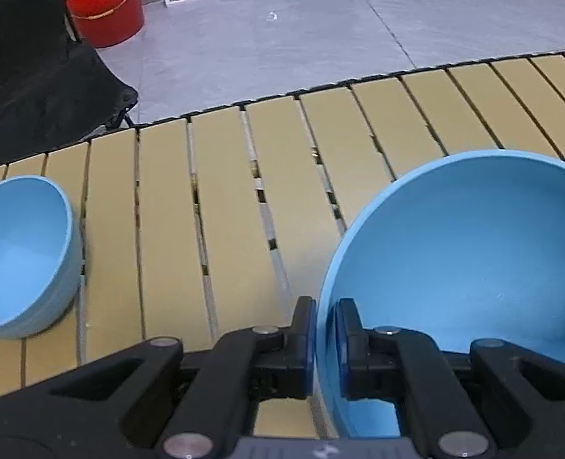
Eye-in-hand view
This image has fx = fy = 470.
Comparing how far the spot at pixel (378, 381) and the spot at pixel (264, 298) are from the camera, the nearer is the spot at pixel (378, 381).
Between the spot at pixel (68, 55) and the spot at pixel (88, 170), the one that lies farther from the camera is the spot at pixel (68, 55).
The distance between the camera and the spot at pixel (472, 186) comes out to 17.9 cm.
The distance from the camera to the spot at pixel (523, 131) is 42.4 cm.
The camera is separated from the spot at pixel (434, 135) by 43.9 cm.
